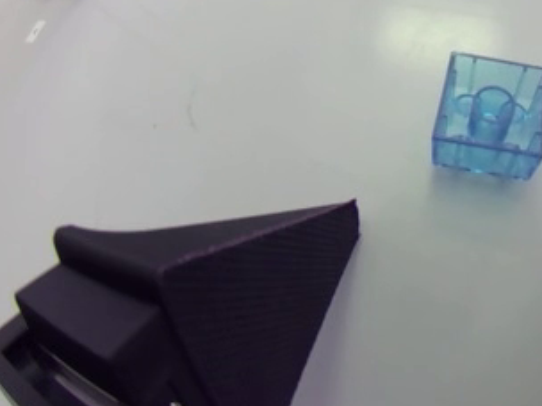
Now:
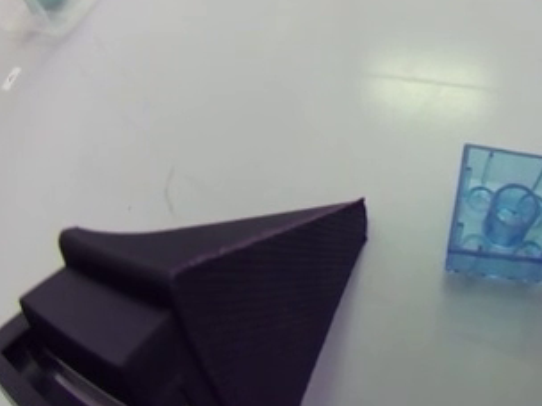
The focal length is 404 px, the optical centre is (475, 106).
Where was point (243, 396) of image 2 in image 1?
on the gripper
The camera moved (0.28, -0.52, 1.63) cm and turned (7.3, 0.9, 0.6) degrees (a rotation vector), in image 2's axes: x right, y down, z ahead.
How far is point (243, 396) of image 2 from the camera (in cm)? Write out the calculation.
Match in image 1: it moves with the camera, so can't triangulate
Depth ~ 4.5 cm
